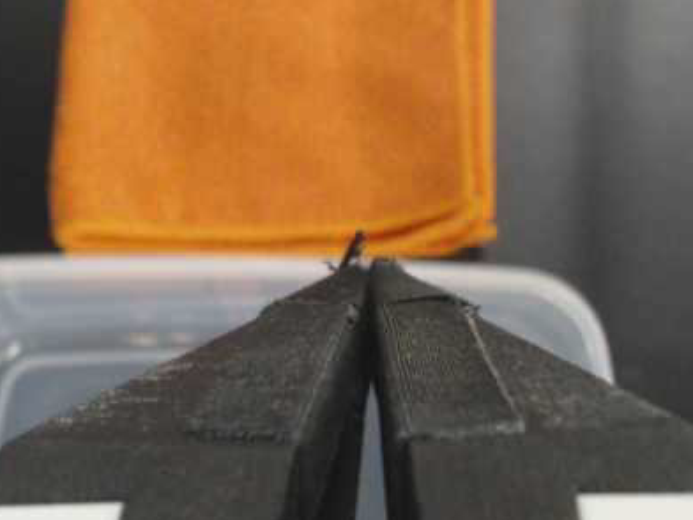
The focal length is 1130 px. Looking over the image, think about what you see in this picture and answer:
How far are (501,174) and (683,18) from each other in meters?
0.09

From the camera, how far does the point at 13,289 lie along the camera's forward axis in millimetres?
342

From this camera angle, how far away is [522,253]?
37.3 cm

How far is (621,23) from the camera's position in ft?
1.31

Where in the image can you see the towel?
(269,57)

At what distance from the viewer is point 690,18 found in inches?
15.79

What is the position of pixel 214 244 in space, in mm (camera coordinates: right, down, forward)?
(-41, -5, 355)

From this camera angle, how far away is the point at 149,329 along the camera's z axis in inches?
14.43

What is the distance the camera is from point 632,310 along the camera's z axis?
1.211 ft

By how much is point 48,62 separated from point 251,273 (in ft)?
0.39

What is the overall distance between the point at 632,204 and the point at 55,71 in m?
0.20

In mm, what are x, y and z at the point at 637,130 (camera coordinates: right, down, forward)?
(101, -45, 388)

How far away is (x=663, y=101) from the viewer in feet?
1.28

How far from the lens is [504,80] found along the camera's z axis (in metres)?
0.39

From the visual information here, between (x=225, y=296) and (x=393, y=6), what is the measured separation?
0.11 metres
